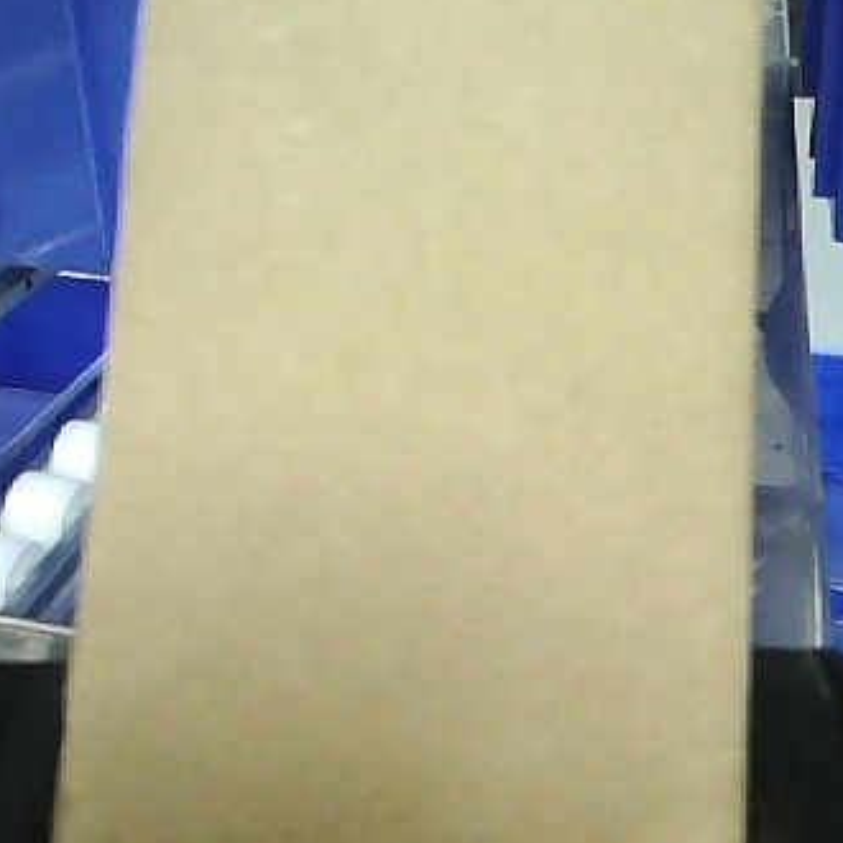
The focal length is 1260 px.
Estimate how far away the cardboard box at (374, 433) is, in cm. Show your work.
Real size ≈ 4.5 cm
Endpoints: (106, 427), (752, 442)
Apparent size = √((752 − 106)² + (442 − 427)²) = 646 px
Distance = focal length × real size / apparent size = 1260 × 4.5 / 646 = 8.8 cm
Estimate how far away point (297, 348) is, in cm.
8.8
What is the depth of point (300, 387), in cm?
8.7
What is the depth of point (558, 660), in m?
0.086
